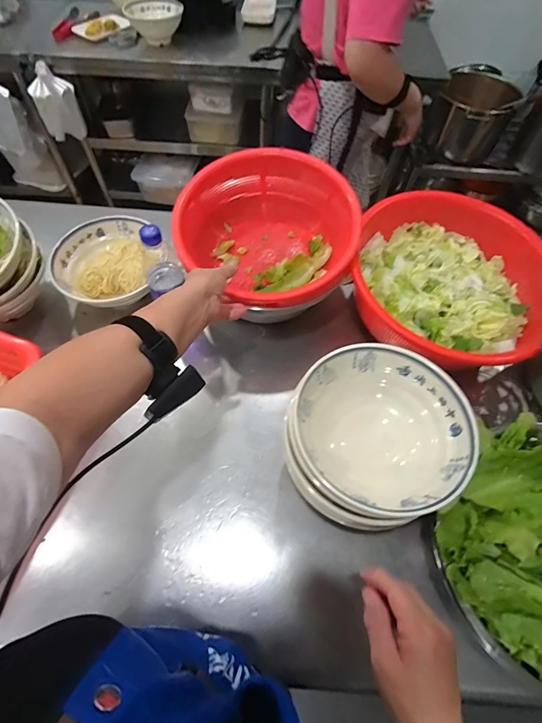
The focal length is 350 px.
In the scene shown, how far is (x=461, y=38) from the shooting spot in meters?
1.736

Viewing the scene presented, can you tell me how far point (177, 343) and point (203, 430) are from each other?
0.259 meters

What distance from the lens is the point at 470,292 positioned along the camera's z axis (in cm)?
67.2

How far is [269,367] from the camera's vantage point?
671 mm

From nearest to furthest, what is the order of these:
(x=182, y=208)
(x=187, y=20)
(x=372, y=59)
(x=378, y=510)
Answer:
(x=378, y=510)
(x=182, y=208)
(x=372, y=59)
(x=187, y=20)

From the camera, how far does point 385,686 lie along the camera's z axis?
0.279m

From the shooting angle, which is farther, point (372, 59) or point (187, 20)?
point (187, 20)

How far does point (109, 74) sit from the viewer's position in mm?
1541

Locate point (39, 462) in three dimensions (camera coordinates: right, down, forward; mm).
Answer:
(-158, 69, 240)

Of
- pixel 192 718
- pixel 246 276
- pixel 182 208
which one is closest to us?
pixel 192 718

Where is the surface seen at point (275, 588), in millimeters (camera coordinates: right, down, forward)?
(6, 312, 482)

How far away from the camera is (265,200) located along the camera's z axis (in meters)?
0.741

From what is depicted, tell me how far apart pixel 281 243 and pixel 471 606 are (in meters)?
0.651

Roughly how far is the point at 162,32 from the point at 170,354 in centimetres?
168.9

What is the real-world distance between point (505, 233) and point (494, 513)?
55.3 cm

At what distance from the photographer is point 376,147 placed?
1.918 m

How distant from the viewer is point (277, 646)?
453 mm

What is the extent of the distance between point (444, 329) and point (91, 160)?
2.070 metres

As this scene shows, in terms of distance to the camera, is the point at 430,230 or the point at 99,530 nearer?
the point at 99,530

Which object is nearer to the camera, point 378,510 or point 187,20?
point 378,510

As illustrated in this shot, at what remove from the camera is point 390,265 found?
0.743m

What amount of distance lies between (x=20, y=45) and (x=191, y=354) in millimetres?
1958

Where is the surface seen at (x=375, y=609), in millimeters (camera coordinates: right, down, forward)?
(94, 223, 315)
